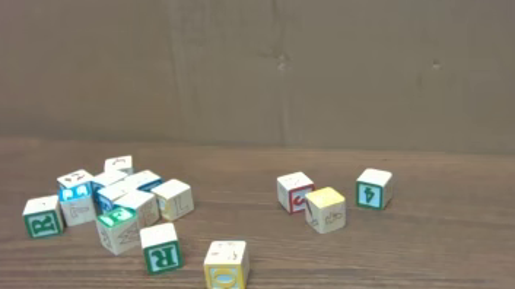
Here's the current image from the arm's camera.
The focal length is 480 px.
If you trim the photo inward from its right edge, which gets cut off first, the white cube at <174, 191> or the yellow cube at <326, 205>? The yellow cube
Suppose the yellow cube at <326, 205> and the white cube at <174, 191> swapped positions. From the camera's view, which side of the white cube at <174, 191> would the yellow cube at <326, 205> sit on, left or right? Left
